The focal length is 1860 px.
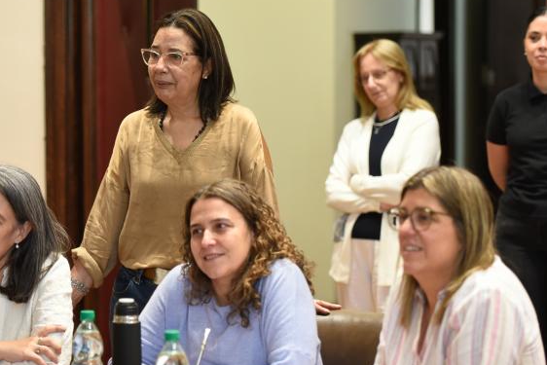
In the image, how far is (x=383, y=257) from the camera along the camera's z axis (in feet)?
25.5

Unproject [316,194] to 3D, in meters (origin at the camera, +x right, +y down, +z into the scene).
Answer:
(0.25, 0.07, 10.85)

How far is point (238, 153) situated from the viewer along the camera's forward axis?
18.5 feet

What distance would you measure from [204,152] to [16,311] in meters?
0.91

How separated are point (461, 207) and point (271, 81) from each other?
23.6 feet

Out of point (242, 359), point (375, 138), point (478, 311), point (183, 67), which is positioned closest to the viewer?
point (478, 311)

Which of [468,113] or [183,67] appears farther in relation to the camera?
[468,113]

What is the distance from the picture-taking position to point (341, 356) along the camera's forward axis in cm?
483

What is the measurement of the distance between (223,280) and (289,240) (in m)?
0.33

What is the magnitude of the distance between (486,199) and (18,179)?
168cm

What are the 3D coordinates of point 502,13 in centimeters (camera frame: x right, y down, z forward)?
(171, -127, 1392)

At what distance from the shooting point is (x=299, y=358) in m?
4.38

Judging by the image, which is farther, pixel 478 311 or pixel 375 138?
pixel 375 138

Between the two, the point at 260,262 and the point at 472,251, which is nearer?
the point at 472,251

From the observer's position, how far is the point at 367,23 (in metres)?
11.4

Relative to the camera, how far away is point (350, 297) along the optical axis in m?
8.10

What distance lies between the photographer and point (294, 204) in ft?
36.1

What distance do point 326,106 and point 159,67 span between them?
5168 millimetres

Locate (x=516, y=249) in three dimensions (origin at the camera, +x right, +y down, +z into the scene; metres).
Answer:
(0.90, 0.25, 6.90)

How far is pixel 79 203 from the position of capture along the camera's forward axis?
801 cm

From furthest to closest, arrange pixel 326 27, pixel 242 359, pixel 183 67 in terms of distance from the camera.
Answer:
pixel 326 27 → pixel 183 67 → pixel 242 359

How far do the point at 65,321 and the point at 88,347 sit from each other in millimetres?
864

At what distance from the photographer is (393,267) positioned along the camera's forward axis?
25.2 ft
